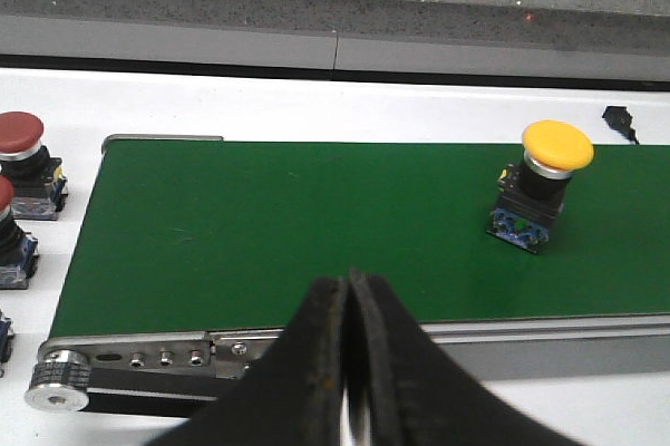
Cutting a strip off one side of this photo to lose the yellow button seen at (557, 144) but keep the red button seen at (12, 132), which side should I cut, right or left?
right
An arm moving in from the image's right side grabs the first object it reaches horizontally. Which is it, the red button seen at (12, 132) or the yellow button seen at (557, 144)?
the yellow button
